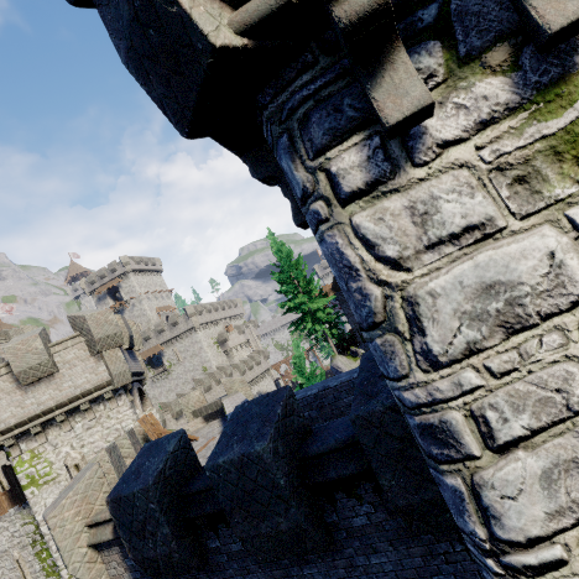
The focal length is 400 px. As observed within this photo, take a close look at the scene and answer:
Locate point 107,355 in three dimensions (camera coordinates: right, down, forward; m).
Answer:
(-8.17, 3.03, 18.97)

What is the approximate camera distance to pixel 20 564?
819 inches

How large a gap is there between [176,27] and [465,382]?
2.78m

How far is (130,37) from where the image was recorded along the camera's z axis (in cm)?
276

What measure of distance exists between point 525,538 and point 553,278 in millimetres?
1663

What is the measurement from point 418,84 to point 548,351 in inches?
71.3

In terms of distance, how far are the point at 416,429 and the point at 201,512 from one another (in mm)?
5866

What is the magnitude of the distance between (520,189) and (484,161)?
11.1 inches

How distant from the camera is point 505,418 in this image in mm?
2379

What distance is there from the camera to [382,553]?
18.7ft

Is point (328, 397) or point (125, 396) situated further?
point (125, 396)

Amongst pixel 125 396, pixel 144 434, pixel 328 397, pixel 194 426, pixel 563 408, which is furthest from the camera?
pixel 194 426

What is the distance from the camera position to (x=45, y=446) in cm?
1840

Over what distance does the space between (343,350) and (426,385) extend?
4171 centimetres

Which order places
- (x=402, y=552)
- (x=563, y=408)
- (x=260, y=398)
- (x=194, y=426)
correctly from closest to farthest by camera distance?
(x=563, y=408), (x=402, y=552), (x=260, y=398), (x=194, y=426)

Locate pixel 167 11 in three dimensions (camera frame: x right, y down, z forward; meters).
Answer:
(-0.69, -1.59, 2.37)

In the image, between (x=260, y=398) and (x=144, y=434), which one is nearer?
(x=260, y=398)

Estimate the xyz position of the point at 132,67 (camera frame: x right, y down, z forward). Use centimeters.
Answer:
(-109, -157, 294)

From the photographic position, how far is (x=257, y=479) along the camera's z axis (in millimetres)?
5956

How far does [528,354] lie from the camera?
2325 millimetres

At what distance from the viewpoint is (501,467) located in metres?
2.40

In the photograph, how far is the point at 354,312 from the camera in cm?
296

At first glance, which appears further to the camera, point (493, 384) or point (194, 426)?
point (194, 426)
